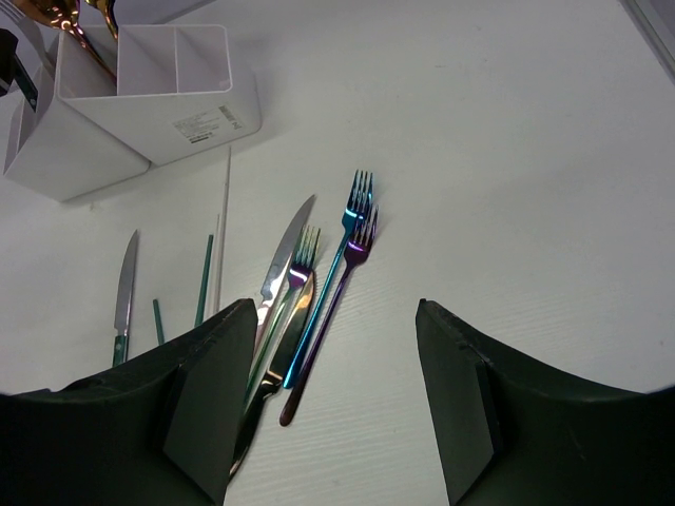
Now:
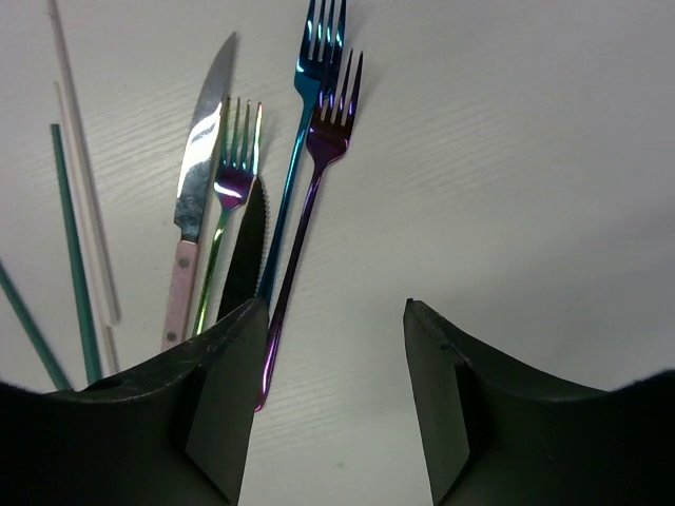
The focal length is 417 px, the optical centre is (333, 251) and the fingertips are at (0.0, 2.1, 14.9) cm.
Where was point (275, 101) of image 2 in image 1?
[330, 230]
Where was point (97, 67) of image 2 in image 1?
[240, 209]
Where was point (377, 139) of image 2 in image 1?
[385, 254]
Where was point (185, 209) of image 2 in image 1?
[268, 286]
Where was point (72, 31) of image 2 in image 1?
[233, 191]
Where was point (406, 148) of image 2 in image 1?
[403, 260]
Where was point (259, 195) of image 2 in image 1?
[313, 281]
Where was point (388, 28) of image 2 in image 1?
[397, 195]
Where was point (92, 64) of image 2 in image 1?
[238, 207]
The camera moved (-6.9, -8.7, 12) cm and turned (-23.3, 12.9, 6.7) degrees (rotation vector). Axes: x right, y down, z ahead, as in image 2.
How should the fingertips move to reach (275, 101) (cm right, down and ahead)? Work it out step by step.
Same point in image 1: (330, 230)
Lens distortion: small
With the camera's turn undone = (330, 230) rotated by (23.3, -12.9, -6.7) degrees = (213, 49)
Shift in x = 213 - 275 = -62 px
Pixels from centre = 213 - 333 = -120 px
Depth = (focal length · move right - pixels from centre · move ahead) / shift = (417 · (-6.9) - (-120) · 12) / (-62) = (-2877.3 - (-1440)) / (-62) = -1437.3 / (-62) = 23.2 cm
Right of the camera = (x - centre x) · depth / focal length = (275 - 333) · 23.2 / 417 = -3.2 cm
Down from the camera = (y - centre y) · depth / focal length = (101 - 251) · 23.2 / 417 = -8.3 cm
From the fingertips = (right, down, depth) - fingertips = (-3.2, -8.3, 23.2) - (0.0, 2.1, 14.9) = (-3.2, -10.4, 8.3) cm
Would closing now pinch that exact spot? no
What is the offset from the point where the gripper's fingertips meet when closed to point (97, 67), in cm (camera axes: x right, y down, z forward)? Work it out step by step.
Same point in image 1: (240, 209)
Lens distortion: small
With the camera's turn undone = (240, 209) rotated by (23.3, -12.9, -6.7) degrees = (95, 27)
Shift in y = 27 - 67 = -40 px
Pixels from centre = 27 - 251 = -224 px
Depth = (focal length · move down - pixels from centre · move ahead) / shift = (417 · (-8.7) - (-224) · 12) / (-40) = (-3627.9 - (-2688)) / (-40) = -939.9 / (-40) = 23.5 cm
Right of the camera ≈ -13.5 cm
Down from the camera ≈ -10.5 cm
From the fingertips = (right, down, depth) - fingertips = (-13.5, -10.5, 23.5) - (0.0, 2.1, 14.9) = (-13.5, -12.6, 8.6) cm
Would closing now pinch that exact spot? no
